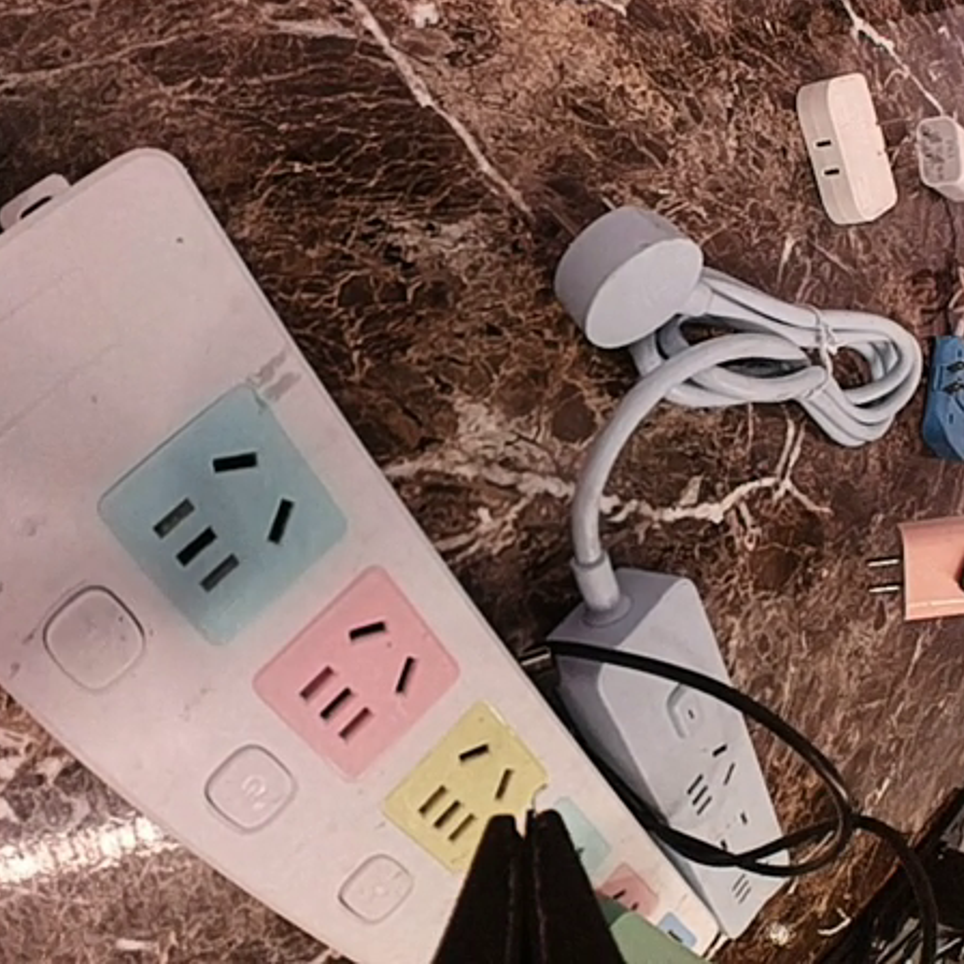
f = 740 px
With respect to the fingers, the long white power strip near (100, 459) is located on the left.
For the arm to point straight at the long white power strip near (100, 459), its up/down shift in the gripper's own frame is 4.3 centimeters up.
The long white power strip near (100, 459) lies at roughly 10.5 centimeters from the camera.
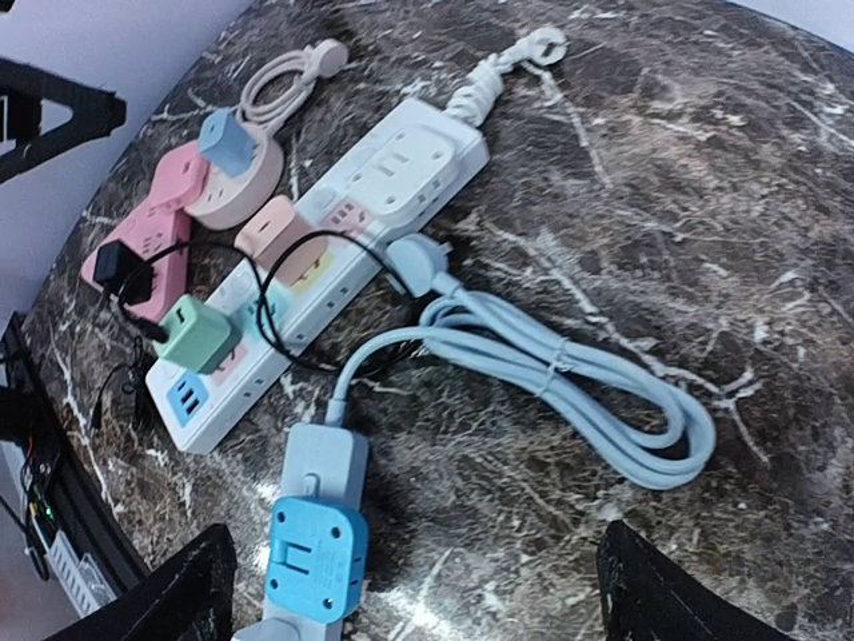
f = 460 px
With respect to the fingers, the white plug adapter near (230, 200) is located on the left.
For the arm to point straight at the white plug adapter near (230, 200), its up/down shift in the gripper's own frame is 2.7 centimeters up.
The white plug adapter near (230, 200) lies at roughly 34.5 centimeters from the camera.
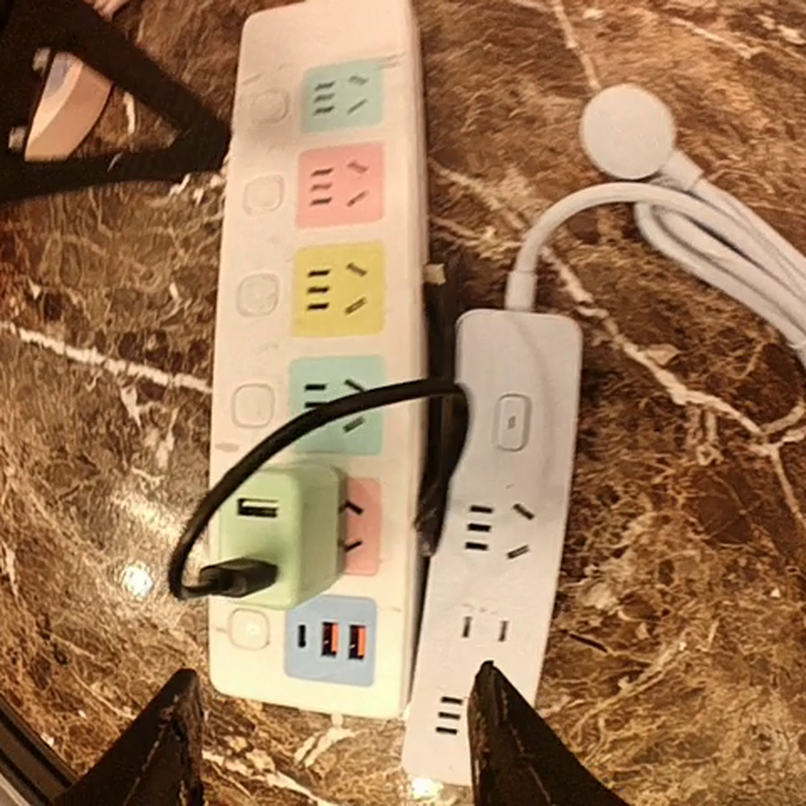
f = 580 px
With respect to the fingers, the white power strip near (492, 578) is located on the right.
The pale green plug lies at roughly 15.4 centimeters from the camera.
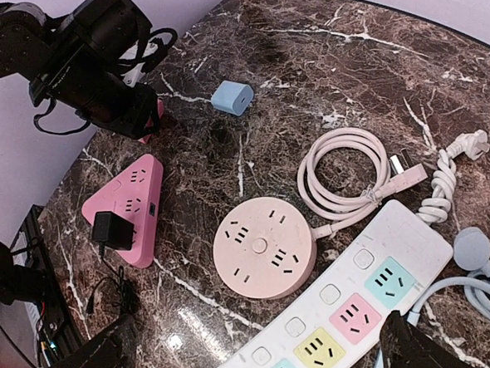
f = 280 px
The round white socket lies at roughly 26.6 centimeters from the camera.
